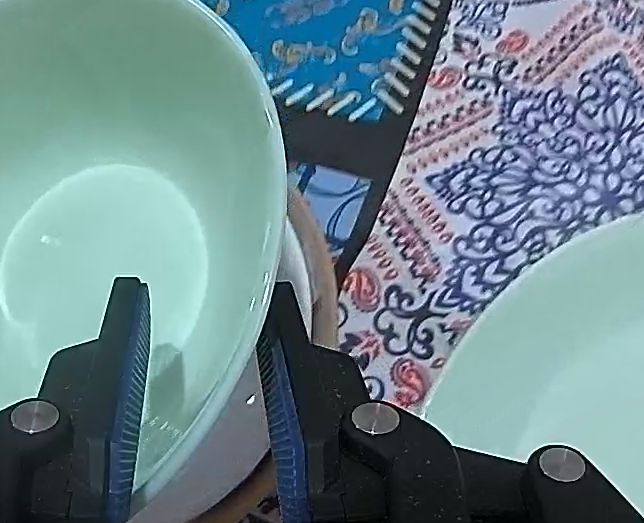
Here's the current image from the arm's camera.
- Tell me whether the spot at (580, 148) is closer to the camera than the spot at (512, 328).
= nope
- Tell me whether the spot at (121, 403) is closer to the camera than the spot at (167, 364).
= yep
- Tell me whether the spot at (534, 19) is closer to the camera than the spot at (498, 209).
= nope
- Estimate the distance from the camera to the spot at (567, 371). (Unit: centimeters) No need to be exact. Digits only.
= 19
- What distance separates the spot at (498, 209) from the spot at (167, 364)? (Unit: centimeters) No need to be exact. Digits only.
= 14
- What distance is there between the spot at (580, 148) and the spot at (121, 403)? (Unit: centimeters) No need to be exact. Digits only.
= 20
